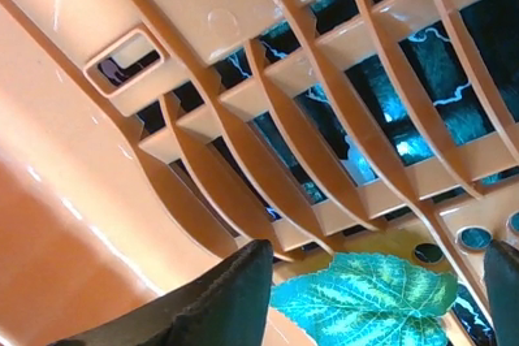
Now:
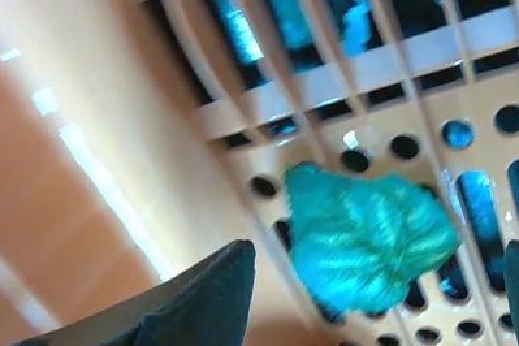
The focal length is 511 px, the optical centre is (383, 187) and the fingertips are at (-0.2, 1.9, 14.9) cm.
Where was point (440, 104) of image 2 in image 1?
[451, 216]
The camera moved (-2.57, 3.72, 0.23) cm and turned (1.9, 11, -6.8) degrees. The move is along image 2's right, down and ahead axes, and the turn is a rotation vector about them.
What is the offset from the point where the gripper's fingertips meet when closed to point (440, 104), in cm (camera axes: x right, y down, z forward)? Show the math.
Match in image 1: (451, 216)
Lens distortion: small
Corrected for the turn = (451, 216) rotated by (-1.9, -11, 6.8) degrees = (348, 235)
Shift in y = 235 - 104 = 131 px
Pixels from centre = 235 - 187 = 48 px
Depth = (focal length * move down - pixels from centre * move ahead) / shift = (511 * 3.72 - 48 * 0.23) / 131 = (1900.92 - 11.04) / 131 = 1889.88 / 131 = 14.4 cm
Right of the camera = (x - centre x) * depth / focal length = (440 - 383) * 14.4 / 511 = 1.6 cm
Down from the camera = (y - centre y) * depth / focal length = (104 - 187) * 14.4 / 511 = -2.3 cm
From the fingertips = (right, down, depth) - fingertips = (1.6, -2.3, 14.4) - (-0.2, 1.9, 14.9) = (1.8, -4.2, -0.5) cm
Between the fingers? no
